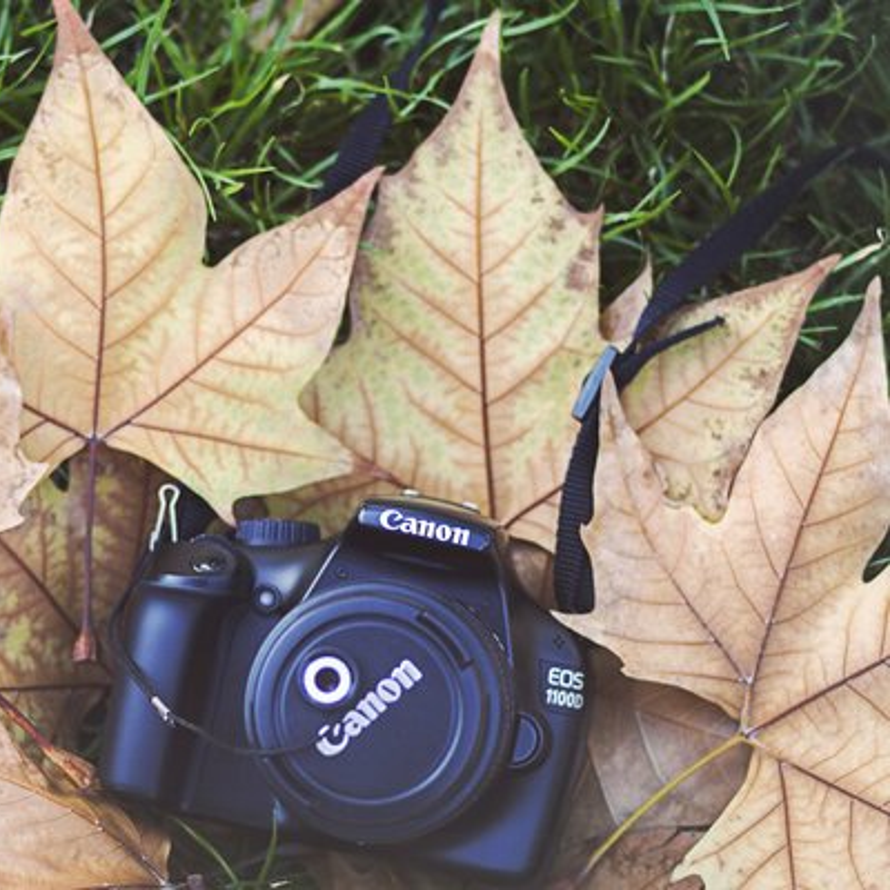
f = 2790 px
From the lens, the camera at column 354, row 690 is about 74.0 centimetres away.
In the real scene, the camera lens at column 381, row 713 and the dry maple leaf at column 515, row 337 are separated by 11.8 centimetres, point to point.
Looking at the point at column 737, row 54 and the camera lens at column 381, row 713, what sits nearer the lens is the camera lens at column 381, row 713.
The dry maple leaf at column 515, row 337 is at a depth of 78.4 centimetres.
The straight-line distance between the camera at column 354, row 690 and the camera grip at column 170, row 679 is 5.0 centimetres.
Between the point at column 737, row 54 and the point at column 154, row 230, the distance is 20.9 centimetres.
